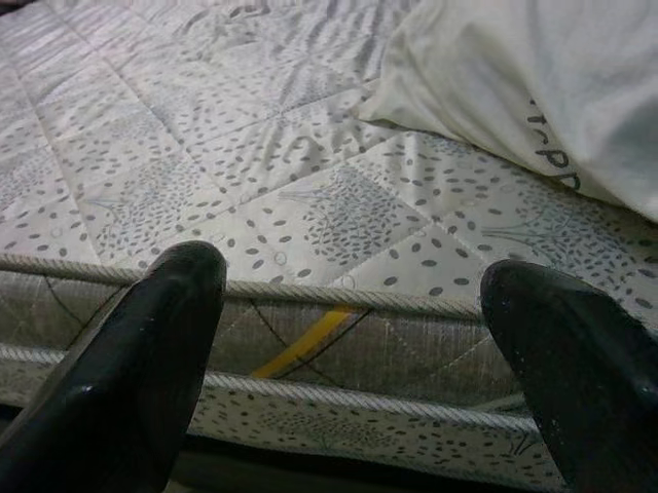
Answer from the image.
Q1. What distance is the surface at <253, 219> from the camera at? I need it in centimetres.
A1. 30.2 centimetres

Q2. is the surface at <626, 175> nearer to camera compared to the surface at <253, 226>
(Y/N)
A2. Y

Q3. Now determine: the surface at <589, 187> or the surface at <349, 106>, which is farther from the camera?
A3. the surface at <349, 106>

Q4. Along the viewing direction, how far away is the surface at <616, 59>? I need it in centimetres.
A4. 22.4 centimetres

